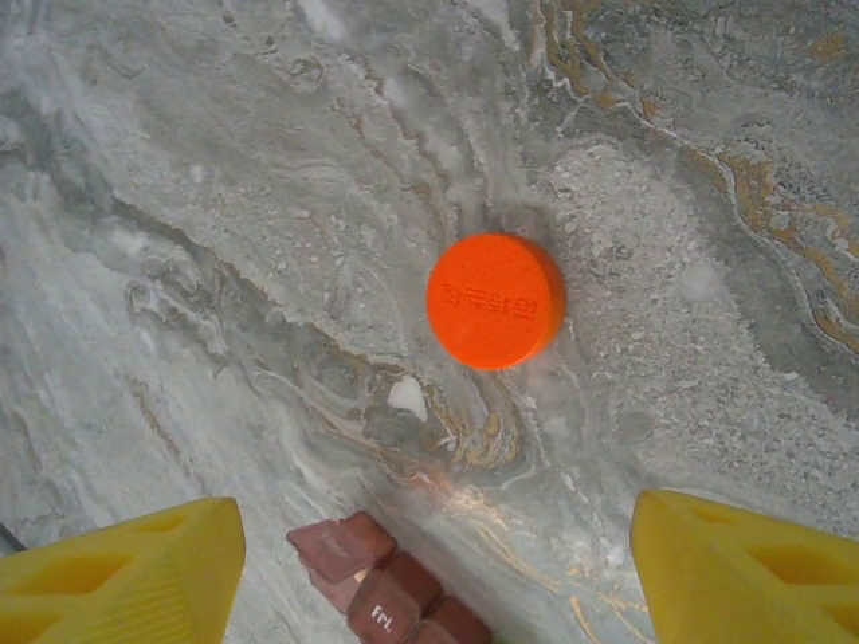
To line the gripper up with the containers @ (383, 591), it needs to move 2 cm left.
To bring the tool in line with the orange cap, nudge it right.
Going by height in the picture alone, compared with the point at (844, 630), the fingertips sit higher.
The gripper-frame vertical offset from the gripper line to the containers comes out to 13 cm down.
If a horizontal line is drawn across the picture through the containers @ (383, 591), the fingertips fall above it.
